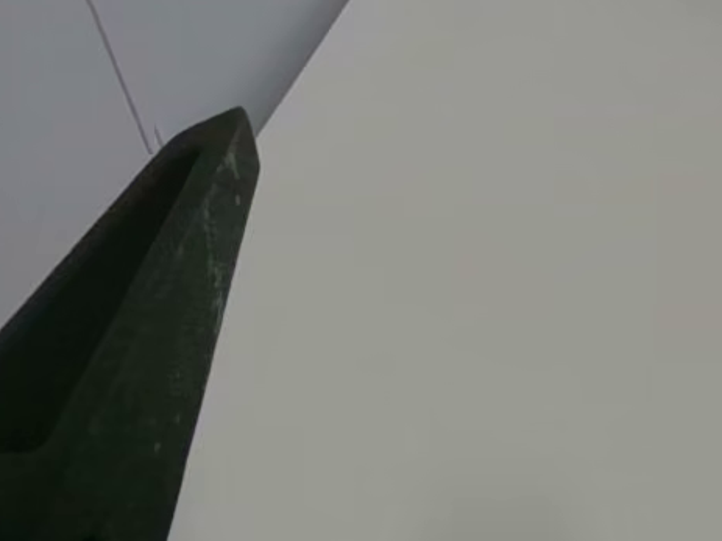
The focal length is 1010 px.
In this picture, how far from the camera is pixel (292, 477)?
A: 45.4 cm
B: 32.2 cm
B
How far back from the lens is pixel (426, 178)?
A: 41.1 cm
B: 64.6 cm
A
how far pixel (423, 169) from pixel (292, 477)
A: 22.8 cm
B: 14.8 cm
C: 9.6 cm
B
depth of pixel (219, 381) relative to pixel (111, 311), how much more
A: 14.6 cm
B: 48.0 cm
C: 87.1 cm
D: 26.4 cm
D
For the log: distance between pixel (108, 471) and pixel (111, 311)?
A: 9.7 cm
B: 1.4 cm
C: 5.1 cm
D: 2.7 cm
B
